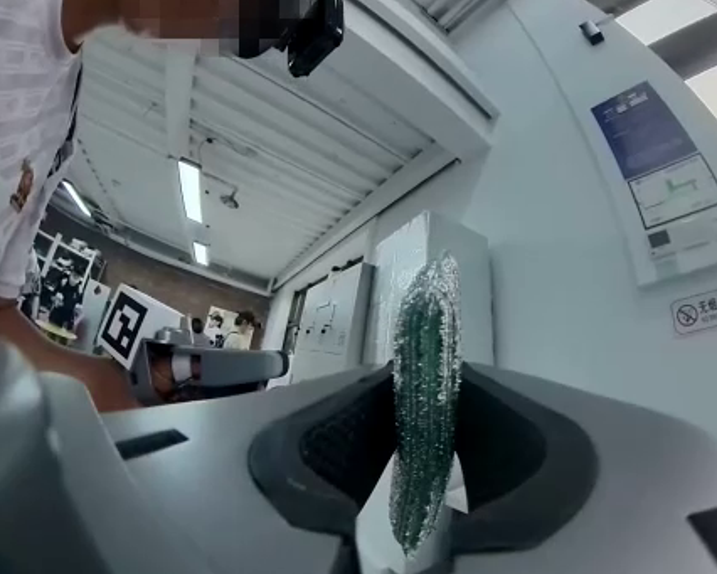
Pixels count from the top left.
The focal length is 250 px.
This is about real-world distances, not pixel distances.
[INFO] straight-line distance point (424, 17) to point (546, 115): 254 centimeters
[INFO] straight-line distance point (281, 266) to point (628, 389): 508 centimeters
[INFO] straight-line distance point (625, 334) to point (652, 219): 40 centimeters
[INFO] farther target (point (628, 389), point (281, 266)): Point (281, 266)
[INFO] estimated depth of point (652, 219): 45 centimeters
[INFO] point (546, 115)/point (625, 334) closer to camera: Point (625, 334)
